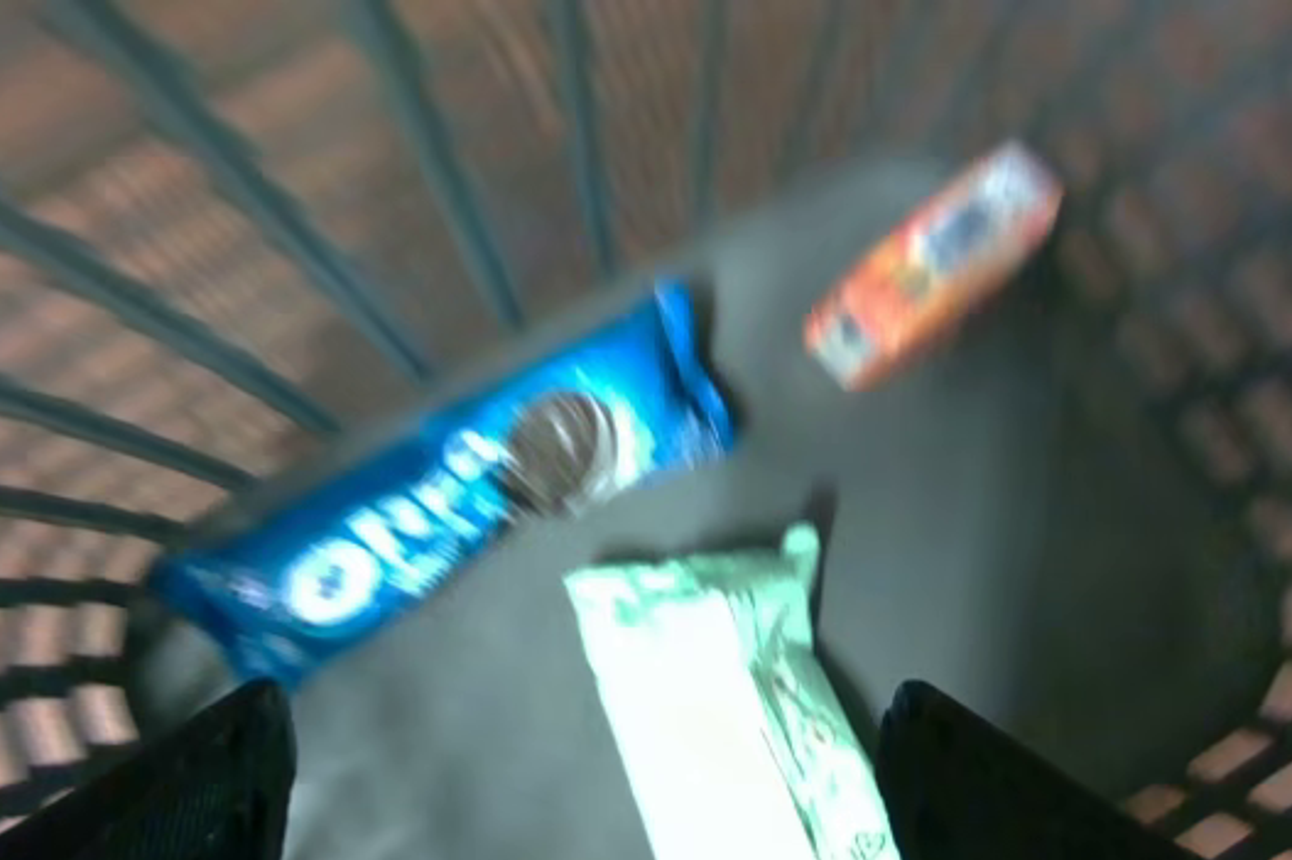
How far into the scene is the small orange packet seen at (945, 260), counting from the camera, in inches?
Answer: Close to 9.7 in.
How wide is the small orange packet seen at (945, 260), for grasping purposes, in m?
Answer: Approximately 0.034 m.
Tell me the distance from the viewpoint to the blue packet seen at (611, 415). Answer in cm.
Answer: Around 26.4 cm.
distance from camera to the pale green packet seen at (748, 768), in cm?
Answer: Approximately 24.2 cm.
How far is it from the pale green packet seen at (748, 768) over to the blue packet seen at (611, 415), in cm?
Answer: About 11.8 cm, straight-line.
